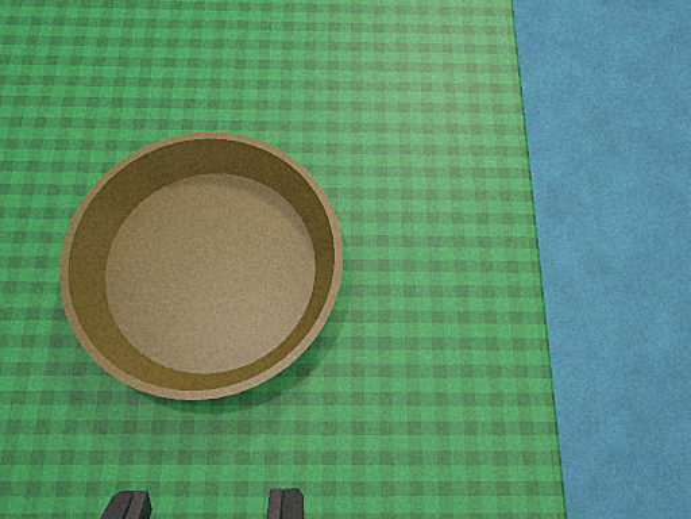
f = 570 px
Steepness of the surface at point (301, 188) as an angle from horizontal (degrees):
64
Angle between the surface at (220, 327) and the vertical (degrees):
90
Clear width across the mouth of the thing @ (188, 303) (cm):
11.1
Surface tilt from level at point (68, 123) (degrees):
0
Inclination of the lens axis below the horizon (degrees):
72
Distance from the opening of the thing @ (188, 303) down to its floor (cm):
1.8
